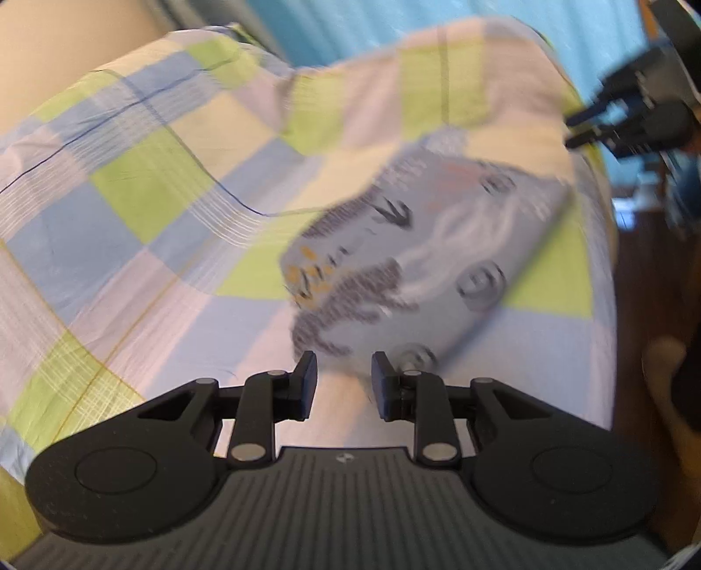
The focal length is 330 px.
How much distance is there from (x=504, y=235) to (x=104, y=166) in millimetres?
533

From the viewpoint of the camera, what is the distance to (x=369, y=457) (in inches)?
2.30

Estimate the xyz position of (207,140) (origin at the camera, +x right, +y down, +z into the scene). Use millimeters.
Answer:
(-247, -249, 512)

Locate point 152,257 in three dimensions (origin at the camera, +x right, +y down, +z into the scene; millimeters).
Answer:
(-283, -32, 420)

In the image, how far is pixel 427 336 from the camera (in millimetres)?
210

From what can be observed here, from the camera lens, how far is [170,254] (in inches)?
17.32

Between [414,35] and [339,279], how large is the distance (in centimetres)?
46.0

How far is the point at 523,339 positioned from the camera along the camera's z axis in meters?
0.19

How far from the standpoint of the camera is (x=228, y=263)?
0.47 metres

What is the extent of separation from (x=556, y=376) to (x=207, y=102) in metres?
0.66

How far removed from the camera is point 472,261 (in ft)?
0.78

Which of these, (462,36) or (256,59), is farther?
(256,59)

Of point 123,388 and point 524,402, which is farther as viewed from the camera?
point 123,388

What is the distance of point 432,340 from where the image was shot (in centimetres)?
20.7

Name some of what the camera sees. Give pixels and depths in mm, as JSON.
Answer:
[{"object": "checked sheet", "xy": [145, 246], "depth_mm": 414}]

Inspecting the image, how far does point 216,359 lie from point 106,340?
0.18 m

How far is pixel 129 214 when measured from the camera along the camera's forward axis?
1.324ft

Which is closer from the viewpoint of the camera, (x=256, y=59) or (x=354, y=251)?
(x=354, y=251)
